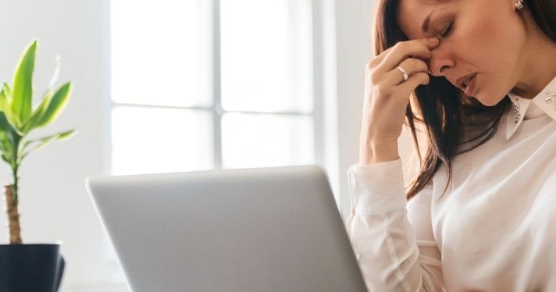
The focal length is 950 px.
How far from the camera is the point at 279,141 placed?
14.5 feet

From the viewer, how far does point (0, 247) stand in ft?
6.80

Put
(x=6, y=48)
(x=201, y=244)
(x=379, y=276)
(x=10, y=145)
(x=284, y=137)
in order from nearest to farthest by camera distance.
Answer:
1. (x=201, y=244)
2. (x=379, y=276)
3. (x=10, y=145)
4. (x=6, y=48)
5. (x=284, y=137)

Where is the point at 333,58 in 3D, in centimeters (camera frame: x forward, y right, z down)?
(431, 25, -39)

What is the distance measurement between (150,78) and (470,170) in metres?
2.69

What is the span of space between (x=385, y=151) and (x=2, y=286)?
0.95m

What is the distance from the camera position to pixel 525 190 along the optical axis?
5.04ft

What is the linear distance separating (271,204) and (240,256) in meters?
0.08

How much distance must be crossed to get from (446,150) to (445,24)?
0.24 metres

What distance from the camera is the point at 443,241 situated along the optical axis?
1633 millimetres

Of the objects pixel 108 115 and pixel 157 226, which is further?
pixel 108 115

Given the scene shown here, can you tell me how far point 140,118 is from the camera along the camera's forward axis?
4.13 m

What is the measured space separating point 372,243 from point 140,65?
2.76 metres

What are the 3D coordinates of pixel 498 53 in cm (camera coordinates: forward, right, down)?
(157, 37, -15)

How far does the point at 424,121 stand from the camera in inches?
69.7

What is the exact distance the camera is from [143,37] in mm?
4169

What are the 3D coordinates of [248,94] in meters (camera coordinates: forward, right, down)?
(4.35, -0.13, -0.23)

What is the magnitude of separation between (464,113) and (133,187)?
854 millimetres

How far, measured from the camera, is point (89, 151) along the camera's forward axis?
12.5ft

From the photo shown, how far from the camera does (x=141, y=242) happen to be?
1.08 meters

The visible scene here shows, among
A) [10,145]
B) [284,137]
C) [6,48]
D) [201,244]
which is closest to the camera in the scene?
[201,244]

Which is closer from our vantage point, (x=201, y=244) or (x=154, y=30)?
(x=201, y=244)

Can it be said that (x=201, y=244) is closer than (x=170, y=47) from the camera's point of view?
Yes
